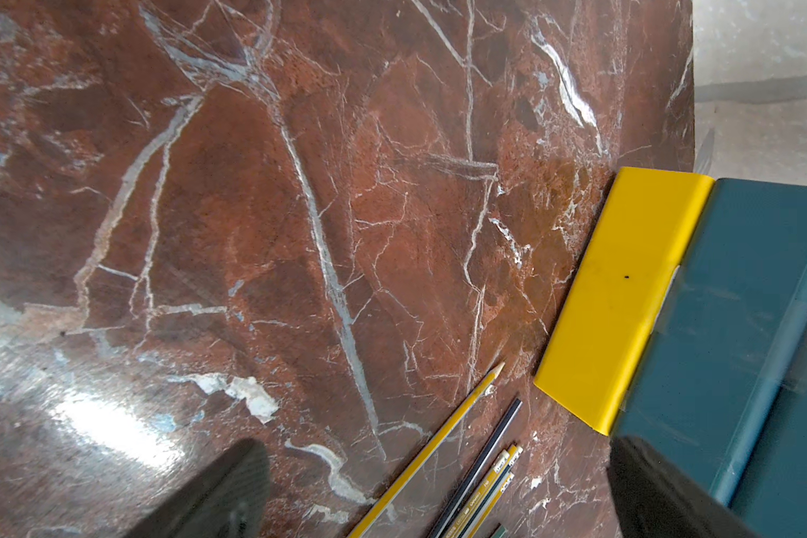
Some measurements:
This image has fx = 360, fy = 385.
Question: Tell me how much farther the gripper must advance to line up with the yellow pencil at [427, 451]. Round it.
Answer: 11 centimeters forward.

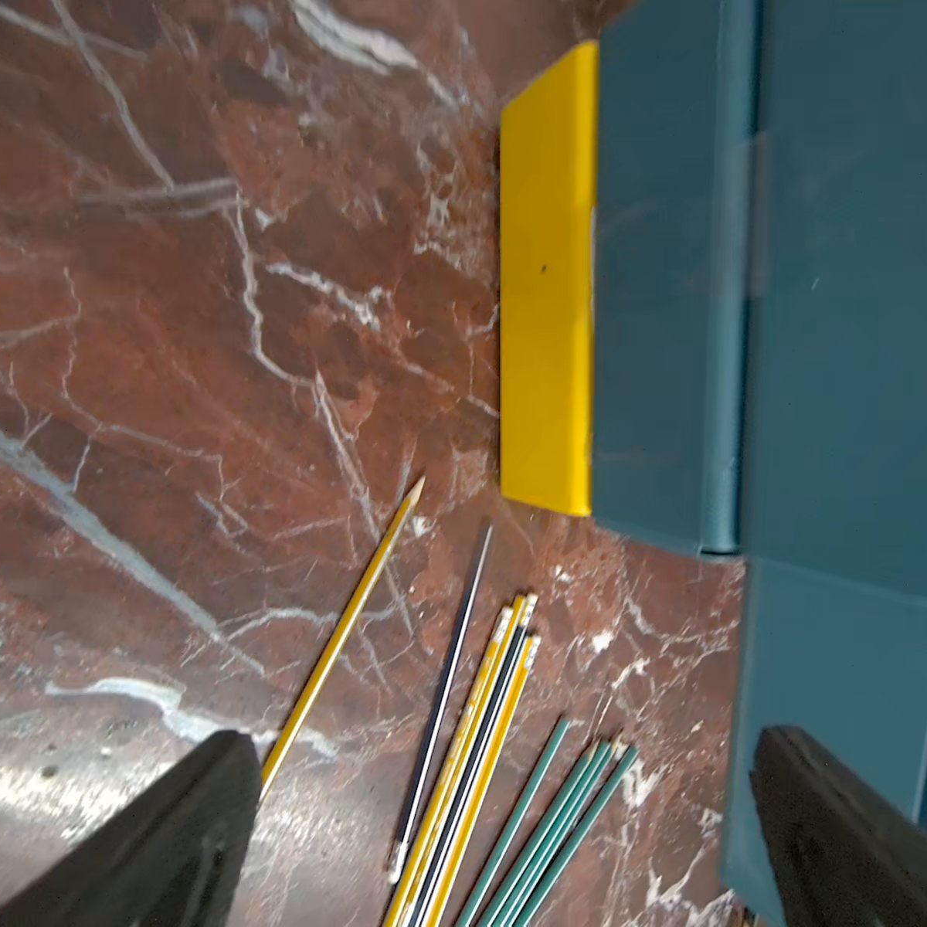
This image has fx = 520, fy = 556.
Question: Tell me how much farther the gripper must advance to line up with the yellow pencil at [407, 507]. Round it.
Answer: 17 centimeters forward.

